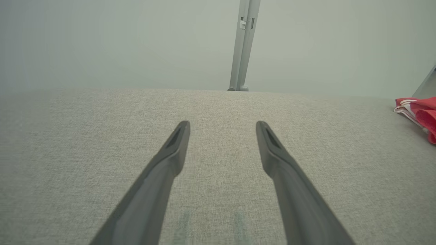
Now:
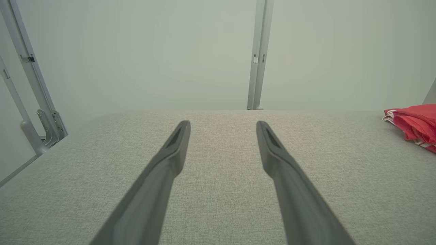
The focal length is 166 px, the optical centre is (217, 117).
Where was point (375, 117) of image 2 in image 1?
[386, 107]
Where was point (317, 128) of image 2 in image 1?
[323, 122]
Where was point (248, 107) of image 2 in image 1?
[231, 85]
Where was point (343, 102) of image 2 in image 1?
[337, 83]
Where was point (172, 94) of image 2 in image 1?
[134, 64]
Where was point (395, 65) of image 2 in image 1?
[399, 45]
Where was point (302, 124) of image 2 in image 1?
[302, 116]
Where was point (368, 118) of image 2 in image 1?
[378, 109]
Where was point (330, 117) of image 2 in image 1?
[335, 106]
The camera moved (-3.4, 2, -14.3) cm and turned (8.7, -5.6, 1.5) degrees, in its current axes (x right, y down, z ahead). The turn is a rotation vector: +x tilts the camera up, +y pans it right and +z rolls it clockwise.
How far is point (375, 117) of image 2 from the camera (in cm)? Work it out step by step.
Same point in image 1: (386, 107)
Lens distortion: too large to triangulate
Estimated depth ≈ 49.8 cm
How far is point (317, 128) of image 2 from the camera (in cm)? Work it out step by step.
Same point in image 1: (323, 122)
Lens distortion: small
Corrected for the turn = (323, 122) rotated by (-8.7, 5.6, -1.5) degrees = (350, 146)
Parallax in x = 350 - 317 = 33 px
Pixels from centre = 350 - 217 = 133 px
Depth = (focal length × move right - pixels from centre × move ahead) / parallax = (166 × (-3.4) - 133 × (-14.3)) / 33 = (-564.4 - (-1901.9)) / 33 = 1337.5 / 33 = 40.5 cm
